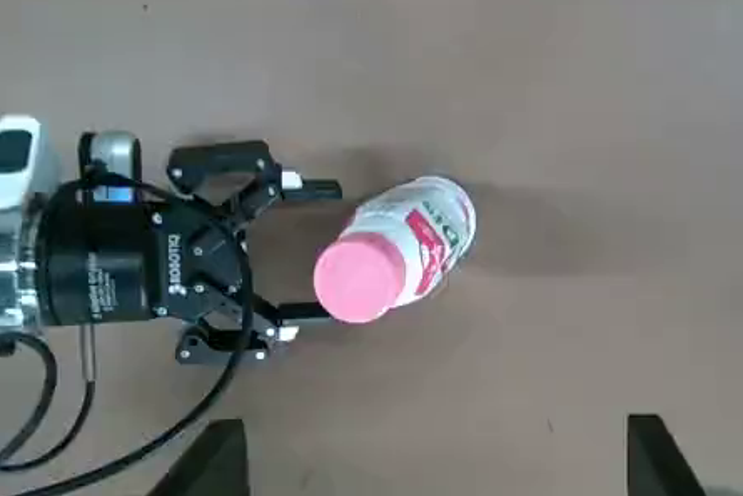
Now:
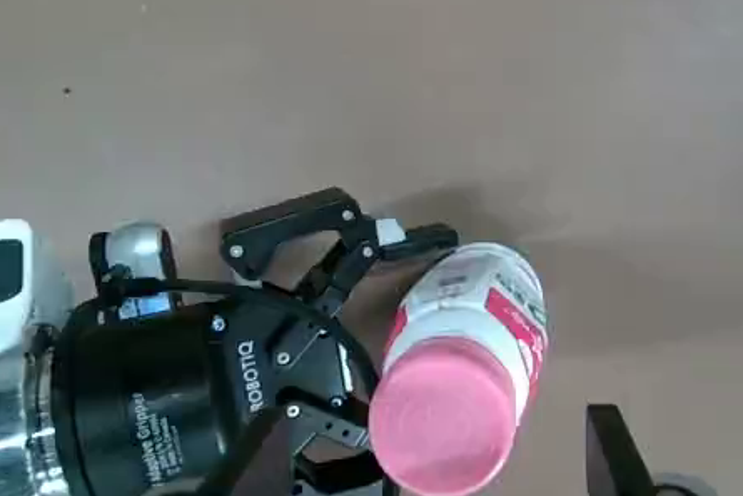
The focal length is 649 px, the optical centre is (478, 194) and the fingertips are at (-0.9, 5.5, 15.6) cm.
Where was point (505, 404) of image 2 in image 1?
[393, 282]
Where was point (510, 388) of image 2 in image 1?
[399, 273]
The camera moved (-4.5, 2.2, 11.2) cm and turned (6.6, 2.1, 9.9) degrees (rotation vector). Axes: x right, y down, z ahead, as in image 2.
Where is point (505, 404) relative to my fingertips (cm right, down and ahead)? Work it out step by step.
Match in image 1: (393, 282)
Lens distortion: small
With the camera's turn undone = (393, 282) rotated by (-6.6, -2.1, -9.9) degrees = (390, 376)
Disparity in x = 390 − 505 = -115 px
Pixels from centre = 390 − 478 = -88 px
Depth = (focal length × move right − pixels from centre × move ahead) ÷ disparity = (649 × (-4.5) − (-88) × 11.2) ÷ (-115) = (-2920.5 − (-985.6)) ÷ (-115) = -1934.9 ÷ (-115) = 16.8 cm
Right of the camera = (x − centre x) × depth ÷ focal length = (505 − 478) × 16.8 ÷ 649 = 0.7 cm
Down from the camera = (y − centre y) × depth ÷ focal length = (404 − 194) × 16.8 ÷ 649 = 5.4 cm
From the fingertips = (right, down, depth) − fingertips = (0.7, 5.4, 16.8) − (-0.9, 5.5, 15.6) = (1.6, -0.1, 1.2) cm
If I closed now, would that point be between the fingertips? maybe
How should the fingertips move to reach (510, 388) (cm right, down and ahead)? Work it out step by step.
Match in image 1: (399, 273)
Lens distortion: small
With the camera's turn undone = (399, 273) rotated by (-6.6, -2.1, -9.9) degrees = (395, 365)
Disparity in x = 395 − 510 = -115 px
Pixels from centre = 395 − 478 = -83 px
Depth = (focal length × move right − pixels from centre × move ahead) ÷ disparity = (649 × (-4.5) − (-83) × 11.2) ÷ (-115) = (-2920.5 − (-929.6)) ÷ (-115) = -1990.9 ÷ (-115) = 17.3 cm
Right of the camera = (x − centre x) × depth ÷ focal length = (510 − 478) × 17.3 ÷ 649 = 0.9 cm
Down from the camera = (y − centre y) × depth ÷ focal length = (388 − 194) × 17.3 ÷ 649 = 5.2 cm
From the fingertips = (right, down, depth) − fingertips = (0.9, 5.2, 17.3) − (-0.9, 5.5, 15.6) = (1.8, -0.3, 1.7) cm
If I closed now, would that point be between the fingertips? no
